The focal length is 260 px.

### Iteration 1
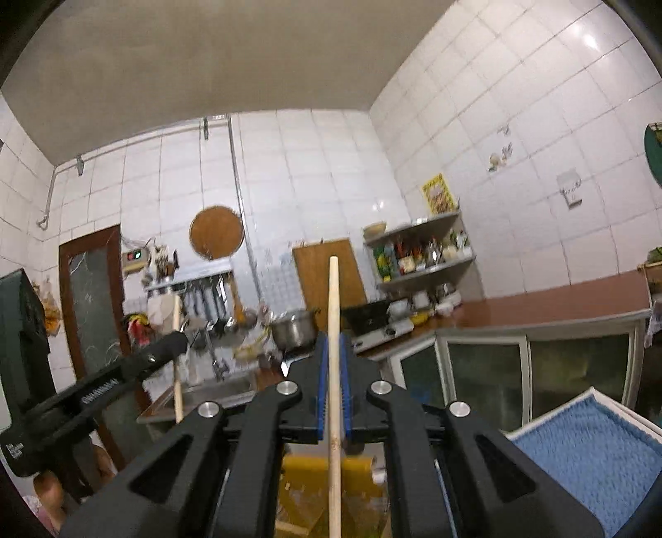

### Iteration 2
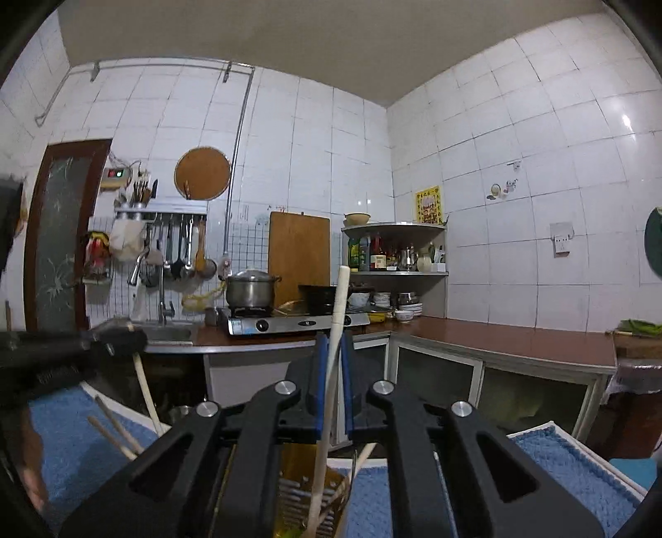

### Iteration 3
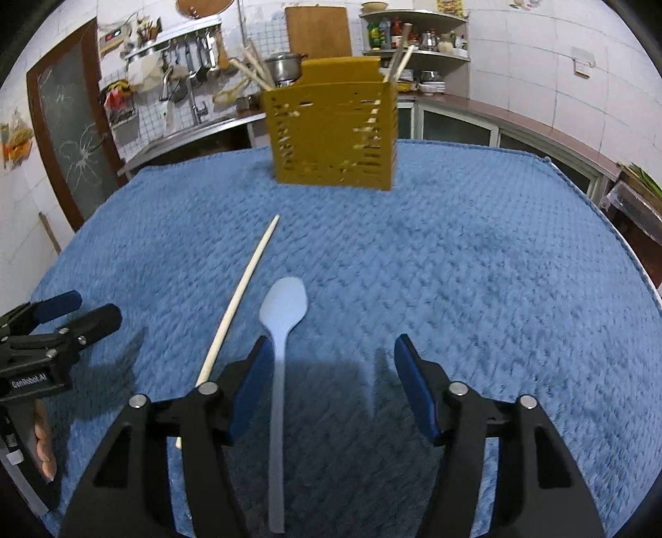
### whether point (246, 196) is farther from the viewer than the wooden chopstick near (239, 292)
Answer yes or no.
yes

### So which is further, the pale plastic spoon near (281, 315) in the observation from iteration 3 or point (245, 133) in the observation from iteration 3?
point (245, 133) in the observation from iteration 3

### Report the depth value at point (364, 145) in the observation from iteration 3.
25.6 cm

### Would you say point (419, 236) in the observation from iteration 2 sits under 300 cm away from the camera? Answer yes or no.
yes

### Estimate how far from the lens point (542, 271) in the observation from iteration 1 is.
108.2 cm

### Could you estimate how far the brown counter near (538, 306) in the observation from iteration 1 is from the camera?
87.1 cm

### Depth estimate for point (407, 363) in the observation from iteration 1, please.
116.6 cm

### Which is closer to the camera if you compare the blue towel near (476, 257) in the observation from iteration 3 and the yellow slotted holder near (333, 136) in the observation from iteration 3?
the blue towel

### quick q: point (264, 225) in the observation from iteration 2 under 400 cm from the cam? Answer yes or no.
yes

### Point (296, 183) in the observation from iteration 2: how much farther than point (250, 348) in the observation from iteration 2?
74.9 cm

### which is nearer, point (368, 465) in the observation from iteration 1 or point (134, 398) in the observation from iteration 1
point (368, 465) in the observation from iteration 1

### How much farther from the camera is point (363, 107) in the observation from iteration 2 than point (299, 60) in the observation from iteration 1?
64.6 cm

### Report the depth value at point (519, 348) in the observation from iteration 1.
77.4 cm

